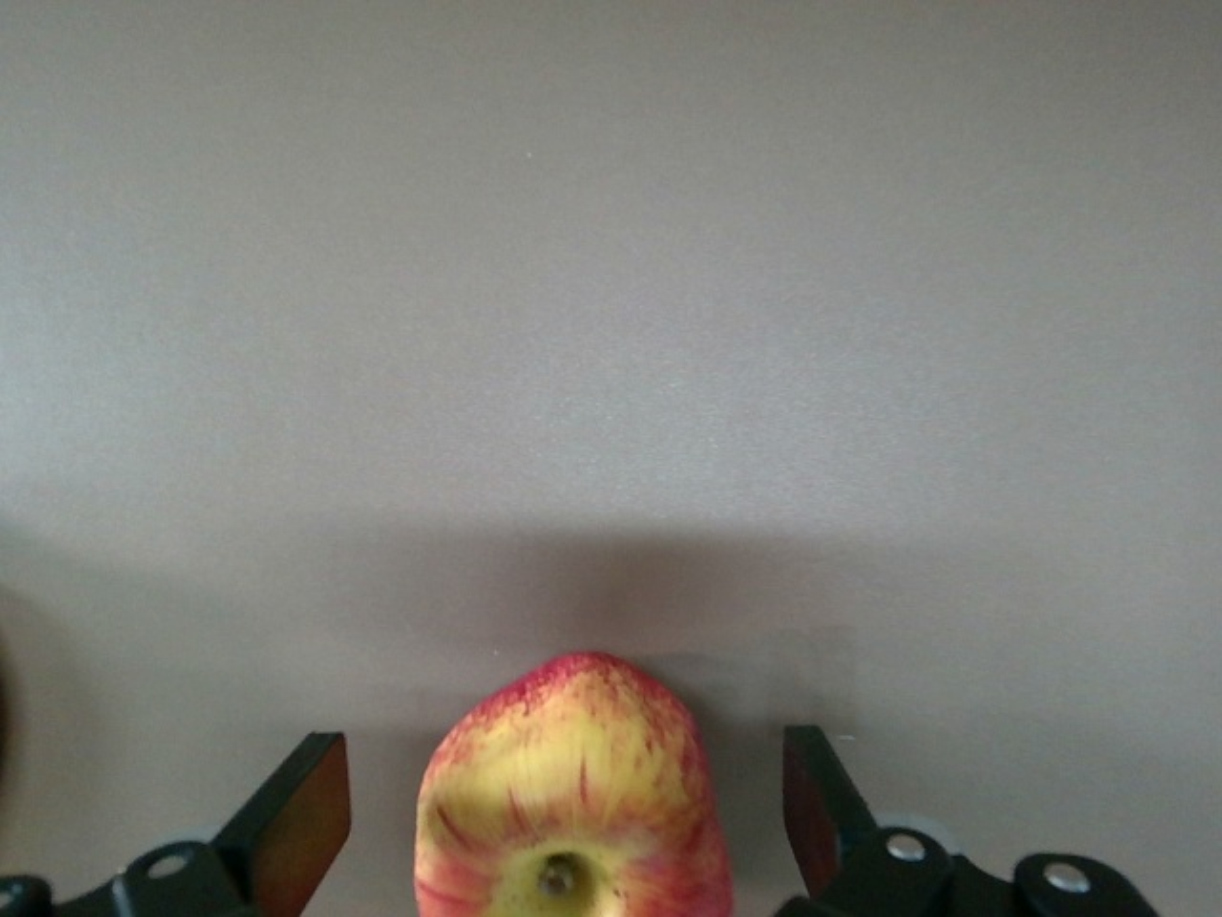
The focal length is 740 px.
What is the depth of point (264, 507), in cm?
21.0
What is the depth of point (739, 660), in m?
0.199
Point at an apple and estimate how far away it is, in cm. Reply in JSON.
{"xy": [566, 801], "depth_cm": 14.5}
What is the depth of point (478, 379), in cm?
20.7
